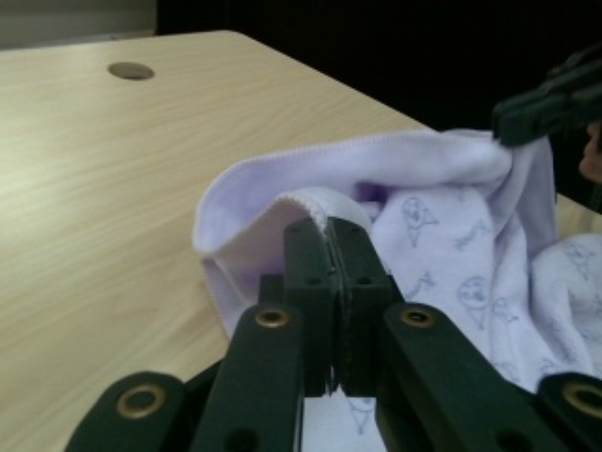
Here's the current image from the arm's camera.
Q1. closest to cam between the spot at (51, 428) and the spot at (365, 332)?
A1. spot at (365, 332)

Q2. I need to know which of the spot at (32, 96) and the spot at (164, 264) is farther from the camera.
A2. spot at (32, 96)

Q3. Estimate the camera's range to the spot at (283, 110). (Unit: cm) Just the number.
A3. 46.7

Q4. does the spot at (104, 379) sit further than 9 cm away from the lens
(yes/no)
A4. Yes.

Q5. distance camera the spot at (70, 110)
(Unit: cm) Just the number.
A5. 35.6

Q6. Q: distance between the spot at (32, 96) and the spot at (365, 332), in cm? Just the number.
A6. 40.3

